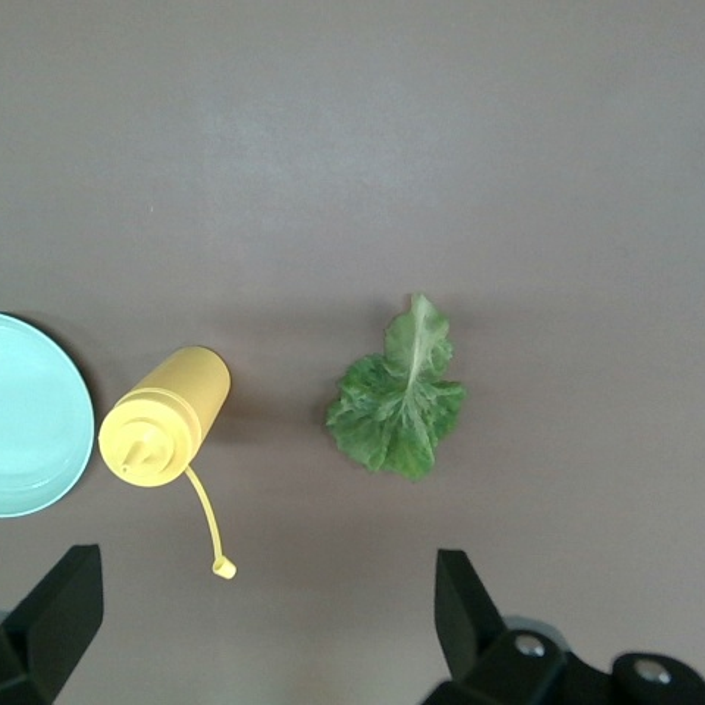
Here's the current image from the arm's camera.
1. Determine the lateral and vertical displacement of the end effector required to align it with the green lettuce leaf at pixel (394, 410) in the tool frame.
You'd move 8.9 cm to the right and 3.2 cm down.
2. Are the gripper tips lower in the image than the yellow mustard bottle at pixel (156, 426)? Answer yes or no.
Yes.
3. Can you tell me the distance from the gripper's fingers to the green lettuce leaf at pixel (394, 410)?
My estimate: 36.3 cm.
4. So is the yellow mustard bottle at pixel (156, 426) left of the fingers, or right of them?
The yellow mustard bottle at pixel (156, 426)? left.
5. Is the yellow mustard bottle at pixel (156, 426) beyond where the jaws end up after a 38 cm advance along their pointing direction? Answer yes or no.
no
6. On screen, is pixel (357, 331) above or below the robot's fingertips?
Pixel (357, 331) appears above the robot's fingertips in the photo.
